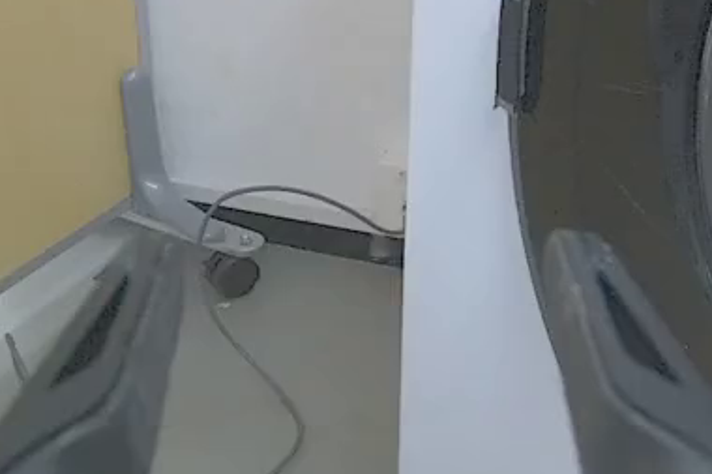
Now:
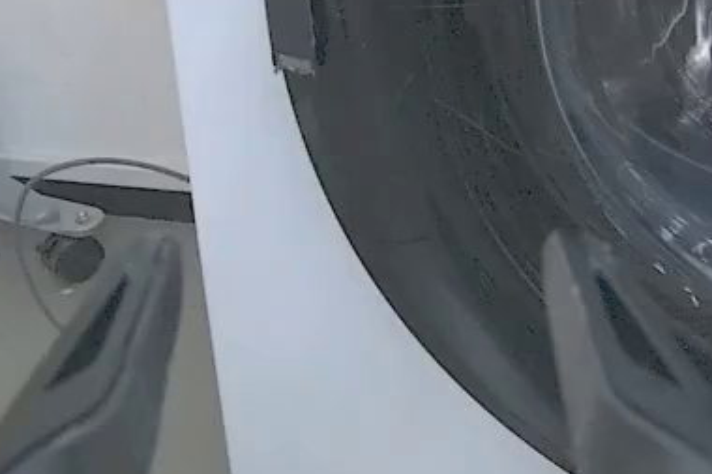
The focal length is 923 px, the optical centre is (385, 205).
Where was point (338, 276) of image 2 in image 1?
[517, 294]
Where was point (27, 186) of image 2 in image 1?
[208, 211]
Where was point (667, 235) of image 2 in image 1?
out of view
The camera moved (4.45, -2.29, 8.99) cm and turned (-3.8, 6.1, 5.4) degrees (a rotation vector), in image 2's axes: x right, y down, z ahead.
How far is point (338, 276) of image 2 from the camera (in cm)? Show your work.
Same point in image 1: (517, 294)
Lens distortion: small
Without the rotation = (517, 294) rotated by (3.8, -6.1, -5.4) degrees = (422, 224)
Shift in x = 422 - 338 = 84 px
Pixels from centre = 422 - 385 = 37 px
Depth = (focal length × move right - pixels from centre × move ahead) / shift = (923 × 4.45 - 37 × 8.99) / 84 = (4107.35 - 332.63) / 84 = 3774.72 / 84 = 44.9 cm
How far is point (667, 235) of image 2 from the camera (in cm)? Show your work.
Same point in image 1: out of view, so can't triangulate
Depth by eye ≈ 42.0 cm
